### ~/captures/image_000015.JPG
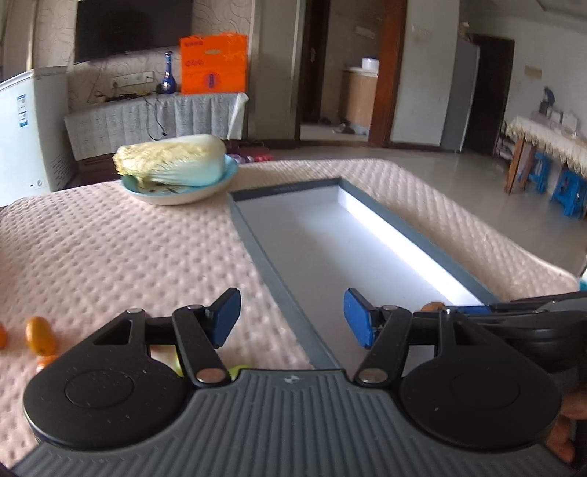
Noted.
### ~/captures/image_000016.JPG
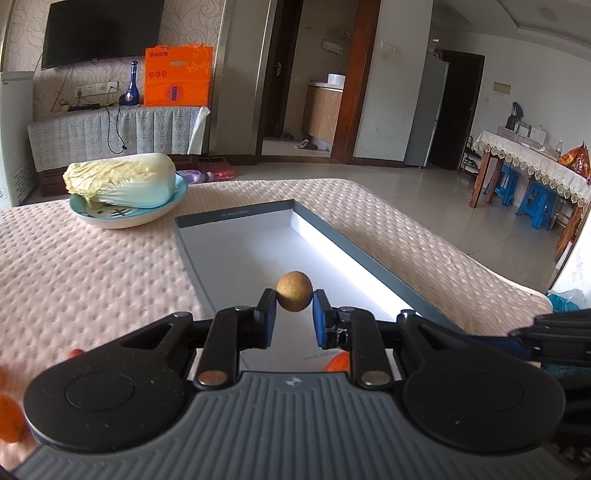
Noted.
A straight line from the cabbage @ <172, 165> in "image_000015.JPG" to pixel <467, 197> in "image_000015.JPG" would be 2.20 m long.
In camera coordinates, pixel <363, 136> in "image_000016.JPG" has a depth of 2.66 m.
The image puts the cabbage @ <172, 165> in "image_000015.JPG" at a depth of 0.39 m.
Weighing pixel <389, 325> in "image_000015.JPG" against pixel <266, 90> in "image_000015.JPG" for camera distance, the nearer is pixel <389, 325> in "image_000015.JPG".
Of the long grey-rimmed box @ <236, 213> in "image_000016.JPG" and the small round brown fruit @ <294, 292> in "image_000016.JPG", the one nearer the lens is the small round brown fruit.
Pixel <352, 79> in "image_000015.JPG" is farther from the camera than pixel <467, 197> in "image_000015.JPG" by 1.14 m.
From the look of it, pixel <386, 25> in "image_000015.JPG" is 2.02 m from the camera.
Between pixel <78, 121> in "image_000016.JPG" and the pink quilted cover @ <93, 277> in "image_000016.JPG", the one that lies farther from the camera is pixel <78, 121> in "image_000016.JPG".
